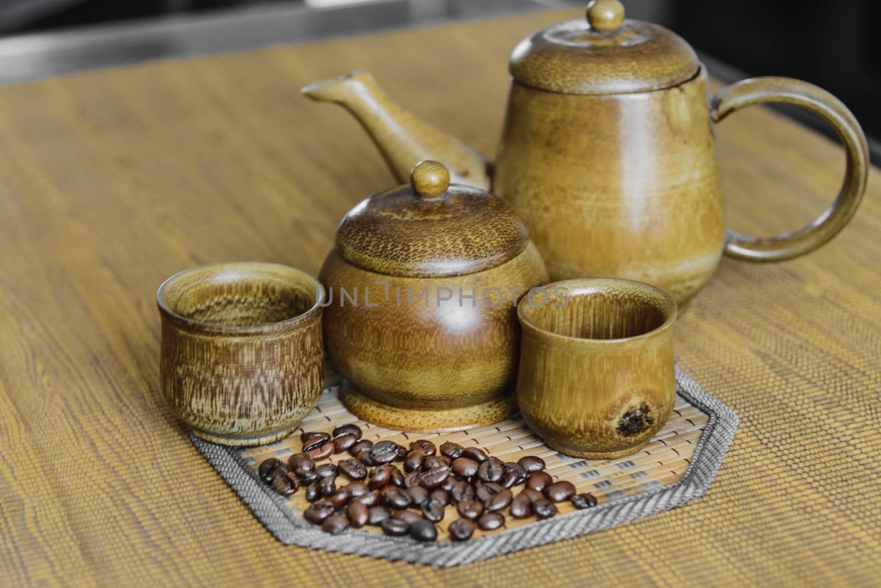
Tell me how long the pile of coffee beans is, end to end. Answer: 12.4 centimetres
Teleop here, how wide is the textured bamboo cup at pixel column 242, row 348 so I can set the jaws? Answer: 6.1 centimetres
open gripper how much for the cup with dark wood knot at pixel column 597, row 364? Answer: 5.7 centimetres
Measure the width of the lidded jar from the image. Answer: 8.0 centimetres
